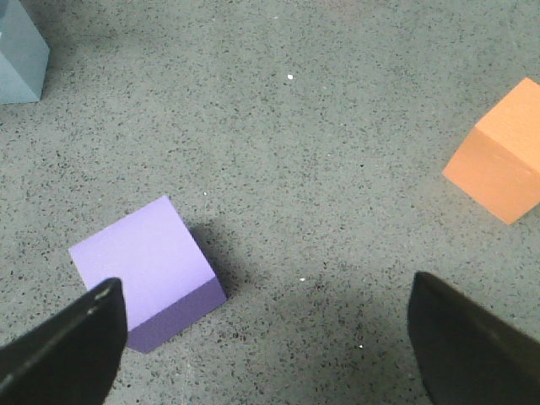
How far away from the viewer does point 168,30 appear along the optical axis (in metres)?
0.389

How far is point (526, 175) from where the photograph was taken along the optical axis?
25.7cm

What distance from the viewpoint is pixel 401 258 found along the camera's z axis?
0.948ft

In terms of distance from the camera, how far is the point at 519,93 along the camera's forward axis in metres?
0.273

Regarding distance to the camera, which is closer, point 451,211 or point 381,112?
point 451,211

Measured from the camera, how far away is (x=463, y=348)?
8.9 cm

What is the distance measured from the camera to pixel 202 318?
0.272m

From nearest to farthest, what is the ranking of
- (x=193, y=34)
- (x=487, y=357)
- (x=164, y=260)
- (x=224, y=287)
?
1. (x=487, y=357)
2. (x=164, y=260)
3. (x=224, y=287)
4. (x=193, y=34)

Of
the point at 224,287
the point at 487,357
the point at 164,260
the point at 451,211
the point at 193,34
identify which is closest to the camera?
the point at 487,357

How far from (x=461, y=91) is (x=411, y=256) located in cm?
15.8

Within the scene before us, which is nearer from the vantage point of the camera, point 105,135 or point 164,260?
point 164,260

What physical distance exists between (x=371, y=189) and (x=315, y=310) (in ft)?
0.330

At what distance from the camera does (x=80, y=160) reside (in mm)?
327

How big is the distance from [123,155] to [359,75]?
21.0cm

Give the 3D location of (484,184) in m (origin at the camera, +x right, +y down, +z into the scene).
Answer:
(0.150, -0.006, 0.290)

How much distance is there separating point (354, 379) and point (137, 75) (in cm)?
29.4

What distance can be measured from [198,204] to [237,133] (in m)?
0.069

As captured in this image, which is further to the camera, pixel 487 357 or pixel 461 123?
pixel 461 123

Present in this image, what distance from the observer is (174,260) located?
0.229 meters

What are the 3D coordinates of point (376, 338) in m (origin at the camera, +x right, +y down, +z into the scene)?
(0.070, 0.093, 0.266)

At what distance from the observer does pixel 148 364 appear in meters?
0.261

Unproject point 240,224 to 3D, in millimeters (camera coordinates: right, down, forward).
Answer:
(-19, 23, 301)

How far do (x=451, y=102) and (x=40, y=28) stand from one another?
37.7cm
